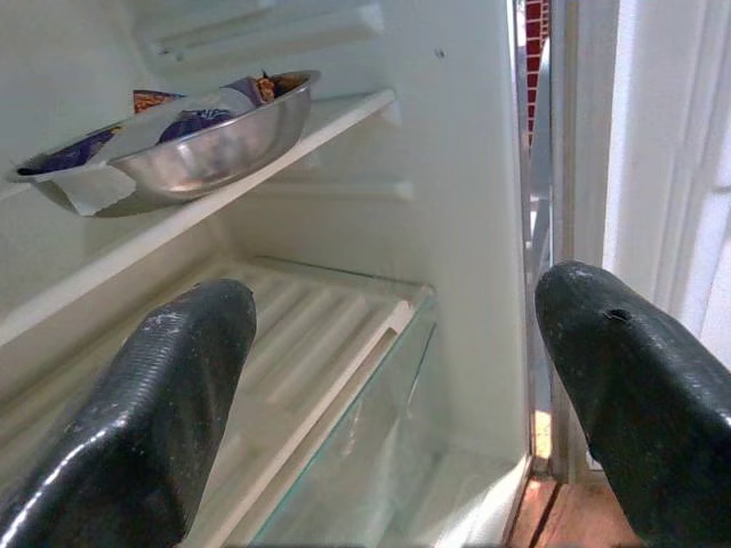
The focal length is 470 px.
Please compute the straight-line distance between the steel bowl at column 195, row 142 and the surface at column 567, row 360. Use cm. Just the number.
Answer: 18.3
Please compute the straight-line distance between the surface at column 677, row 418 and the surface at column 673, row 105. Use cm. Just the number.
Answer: 23.6
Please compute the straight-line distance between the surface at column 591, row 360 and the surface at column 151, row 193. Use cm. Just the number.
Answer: 20.0
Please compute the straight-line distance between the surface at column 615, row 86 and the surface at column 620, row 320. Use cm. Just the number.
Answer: 23.7
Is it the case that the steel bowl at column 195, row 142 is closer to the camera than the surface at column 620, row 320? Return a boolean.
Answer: false
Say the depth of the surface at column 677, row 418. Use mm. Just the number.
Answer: 61
